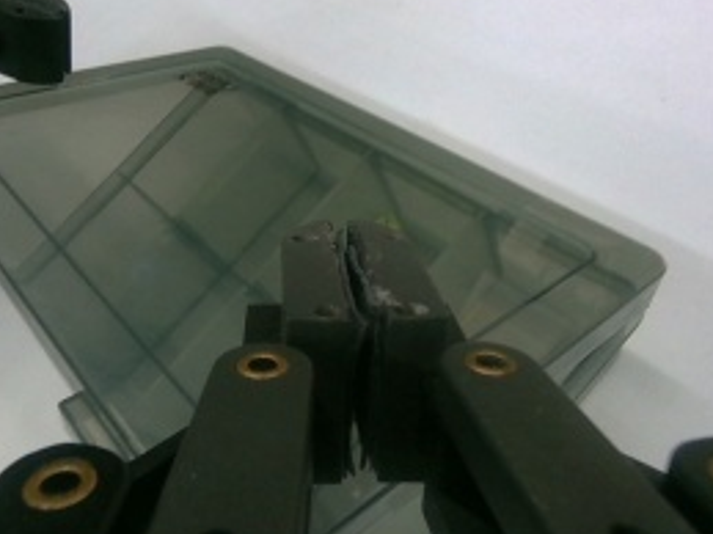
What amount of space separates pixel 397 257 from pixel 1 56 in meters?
0.15

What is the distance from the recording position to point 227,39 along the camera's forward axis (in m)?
0.34

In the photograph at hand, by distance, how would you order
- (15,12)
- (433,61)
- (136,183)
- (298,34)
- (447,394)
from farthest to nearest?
(298,34)
(433,61)
(136,183)
(15,12)
(447,394)

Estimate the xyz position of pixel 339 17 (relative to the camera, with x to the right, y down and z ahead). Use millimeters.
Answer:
(-10, -132, 321)

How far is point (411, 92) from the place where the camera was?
27.8cm

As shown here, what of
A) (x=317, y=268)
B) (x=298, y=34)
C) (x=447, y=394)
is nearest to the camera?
(x=447, y=394)

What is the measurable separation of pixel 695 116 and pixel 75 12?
0.40 m

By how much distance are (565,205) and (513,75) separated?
2.79 inches

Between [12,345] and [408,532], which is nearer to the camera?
[408,532]

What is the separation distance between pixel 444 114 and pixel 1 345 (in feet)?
0.78

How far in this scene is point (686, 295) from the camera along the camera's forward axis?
0.20 meters

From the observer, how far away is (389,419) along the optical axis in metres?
0.08

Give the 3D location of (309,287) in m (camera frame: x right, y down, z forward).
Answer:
(-0.007, 0.003, 0.092)

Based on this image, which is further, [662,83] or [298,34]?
[298,34]

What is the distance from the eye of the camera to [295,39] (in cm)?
32.3

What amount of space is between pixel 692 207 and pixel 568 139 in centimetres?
5.1

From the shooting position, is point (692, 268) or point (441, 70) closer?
point (692, 268)

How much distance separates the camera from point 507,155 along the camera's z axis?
0.24 meters

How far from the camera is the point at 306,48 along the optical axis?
31.6cm

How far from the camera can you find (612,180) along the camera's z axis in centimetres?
22.6

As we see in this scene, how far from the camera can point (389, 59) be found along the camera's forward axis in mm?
293

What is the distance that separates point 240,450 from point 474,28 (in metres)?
0.27

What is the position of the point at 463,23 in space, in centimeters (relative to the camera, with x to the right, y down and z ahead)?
(4.9, -11.4, 28.9)
